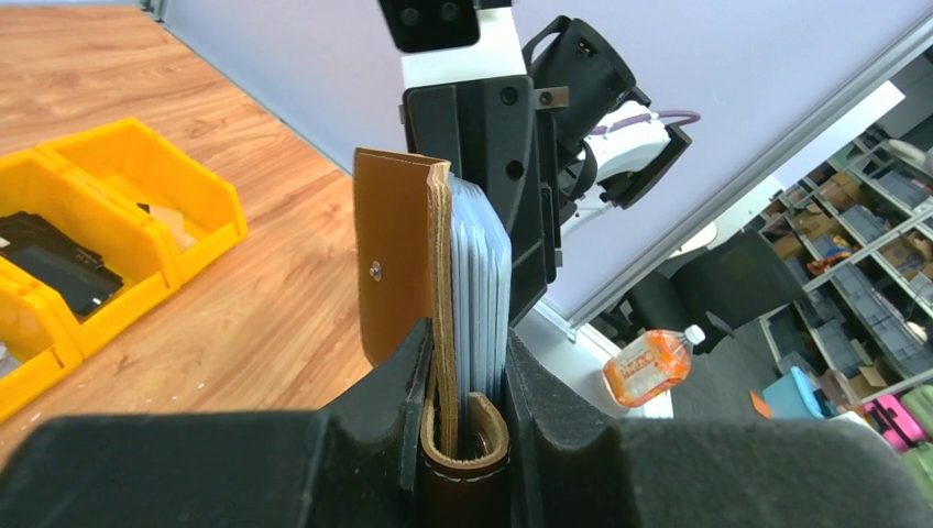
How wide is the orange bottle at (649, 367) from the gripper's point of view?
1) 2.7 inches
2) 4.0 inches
2
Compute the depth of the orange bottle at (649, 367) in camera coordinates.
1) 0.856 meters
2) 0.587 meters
1
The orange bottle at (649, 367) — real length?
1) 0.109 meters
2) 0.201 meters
2
